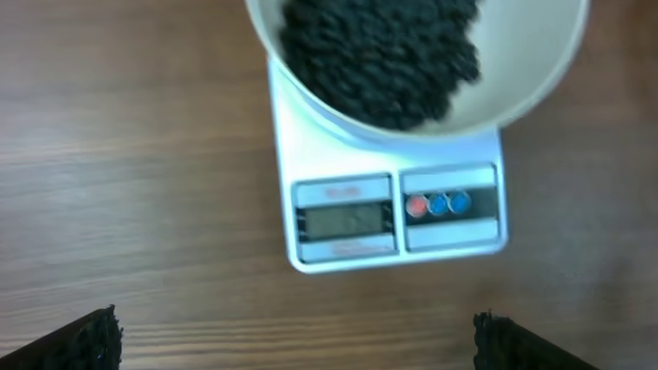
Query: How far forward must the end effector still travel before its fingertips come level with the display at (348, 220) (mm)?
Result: 155 millimetres
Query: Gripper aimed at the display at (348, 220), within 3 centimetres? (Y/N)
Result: N
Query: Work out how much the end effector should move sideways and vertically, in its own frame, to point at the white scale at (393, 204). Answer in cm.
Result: 5.9 centimetres right / 4.5 centimetres down
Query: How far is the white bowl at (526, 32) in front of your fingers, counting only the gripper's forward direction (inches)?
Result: 6.5 inches
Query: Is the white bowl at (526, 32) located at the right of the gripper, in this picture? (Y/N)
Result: Y
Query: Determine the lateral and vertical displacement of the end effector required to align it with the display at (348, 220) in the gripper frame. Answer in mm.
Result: 29 millimetres right / 55 millimetres down
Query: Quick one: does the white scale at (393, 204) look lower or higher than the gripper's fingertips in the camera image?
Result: higher
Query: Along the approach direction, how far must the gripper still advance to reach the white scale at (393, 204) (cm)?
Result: 16.1 centimetres
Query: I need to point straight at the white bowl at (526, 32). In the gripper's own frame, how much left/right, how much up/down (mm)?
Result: 126 millimetres right / 62 millimetres up
